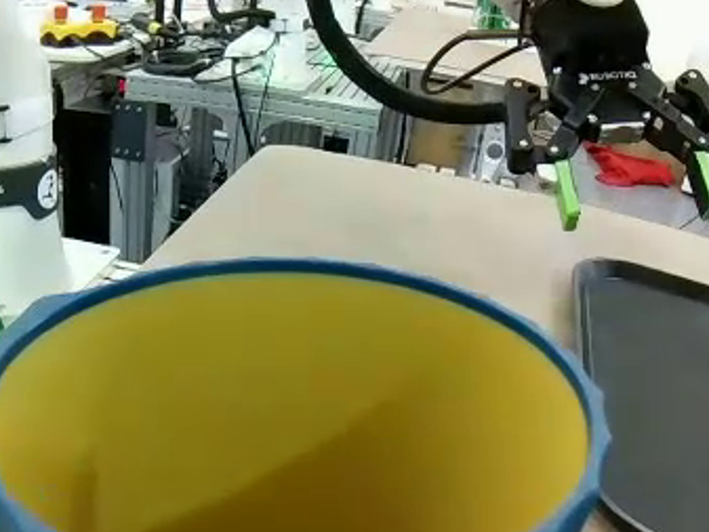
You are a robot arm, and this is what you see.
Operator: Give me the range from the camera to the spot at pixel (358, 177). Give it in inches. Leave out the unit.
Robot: 29.5
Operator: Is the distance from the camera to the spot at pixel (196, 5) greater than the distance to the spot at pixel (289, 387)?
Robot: yes
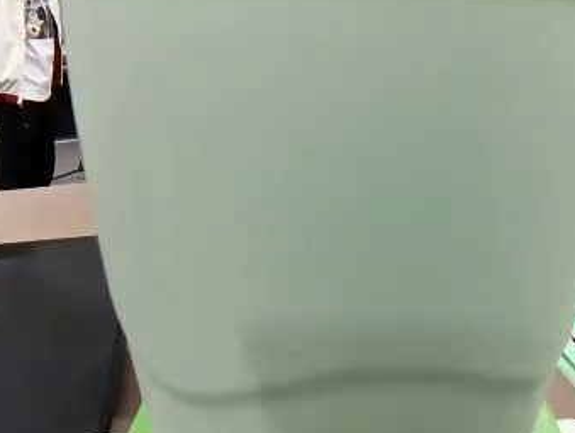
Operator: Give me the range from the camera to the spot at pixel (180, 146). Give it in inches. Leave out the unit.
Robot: 2.5
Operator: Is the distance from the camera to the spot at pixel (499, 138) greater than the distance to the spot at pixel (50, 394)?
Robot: no
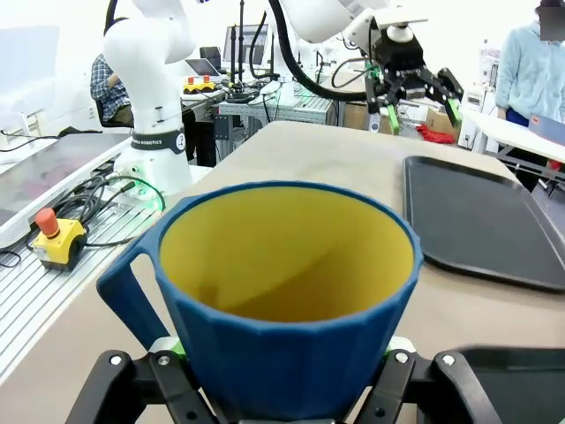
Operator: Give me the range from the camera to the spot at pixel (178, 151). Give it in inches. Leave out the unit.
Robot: 26.5
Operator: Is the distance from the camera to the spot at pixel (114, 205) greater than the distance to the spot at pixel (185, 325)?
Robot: yes
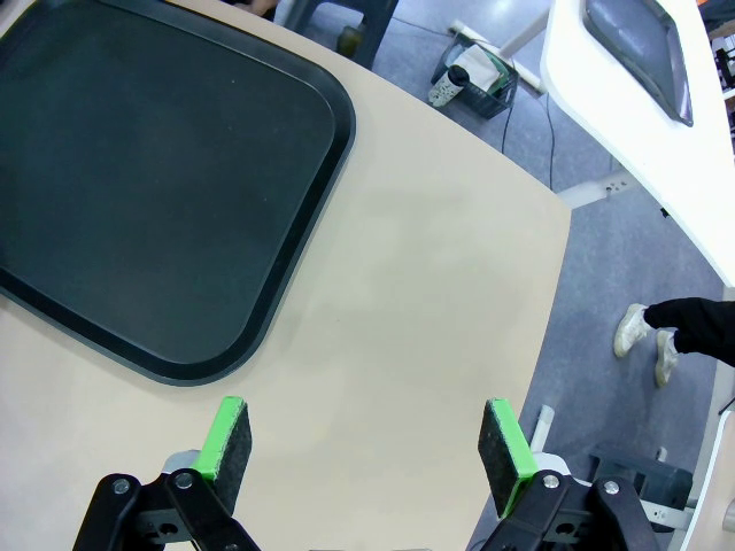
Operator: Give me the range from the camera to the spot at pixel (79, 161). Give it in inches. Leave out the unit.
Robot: 9.6
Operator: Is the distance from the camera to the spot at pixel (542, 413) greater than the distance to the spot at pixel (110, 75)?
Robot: yes
